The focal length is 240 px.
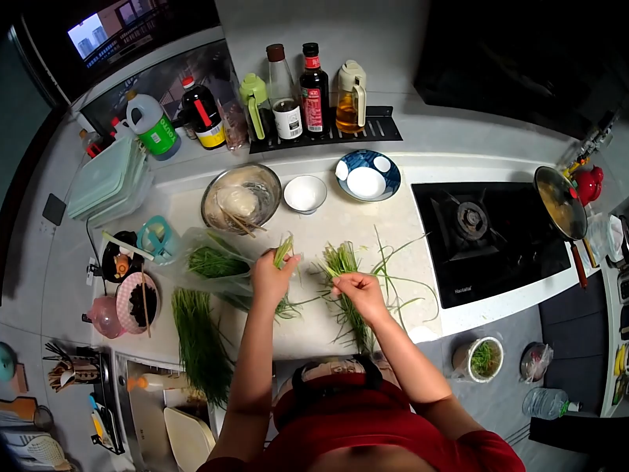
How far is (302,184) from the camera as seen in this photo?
28.97 inches

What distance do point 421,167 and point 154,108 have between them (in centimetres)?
93.6

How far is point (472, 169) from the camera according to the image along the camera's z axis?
79.2cm

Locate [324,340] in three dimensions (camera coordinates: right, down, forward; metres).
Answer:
(0.026, 0.281, 0.610)

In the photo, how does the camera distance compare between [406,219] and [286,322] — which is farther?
[406,219]

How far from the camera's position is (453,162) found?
78.7 centimetres

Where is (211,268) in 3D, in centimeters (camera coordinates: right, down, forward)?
(-28.9, 9.0, 63.1)

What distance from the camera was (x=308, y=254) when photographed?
28.35 inches

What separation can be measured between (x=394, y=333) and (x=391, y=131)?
0.505 m

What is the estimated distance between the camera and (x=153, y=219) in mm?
700

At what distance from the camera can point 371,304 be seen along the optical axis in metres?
0.400

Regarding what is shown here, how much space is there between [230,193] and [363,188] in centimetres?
42.9

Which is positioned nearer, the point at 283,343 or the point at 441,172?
the point at 283,343

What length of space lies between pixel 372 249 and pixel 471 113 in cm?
59.1

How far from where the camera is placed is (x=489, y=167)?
778mm

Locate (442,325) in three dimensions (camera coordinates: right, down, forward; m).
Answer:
(0.368, 0.256, 0.589)

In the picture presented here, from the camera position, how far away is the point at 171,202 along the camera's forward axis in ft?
2.789

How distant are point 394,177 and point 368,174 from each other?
12.6 cm

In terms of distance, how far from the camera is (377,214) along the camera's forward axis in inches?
29.77

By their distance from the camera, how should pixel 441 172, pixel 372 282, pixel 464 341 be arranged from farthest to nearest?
pixel 464 341 > pixel 441 172 > pixel 372 282

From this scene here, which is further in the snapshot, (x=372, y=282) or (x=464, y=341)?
(x=464, y=341)

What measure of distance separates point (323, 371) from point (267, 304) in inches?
9.09

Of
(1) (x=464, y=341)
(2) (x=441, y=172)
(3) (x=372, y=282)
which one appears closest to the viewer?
(3) (x=372, y=282)
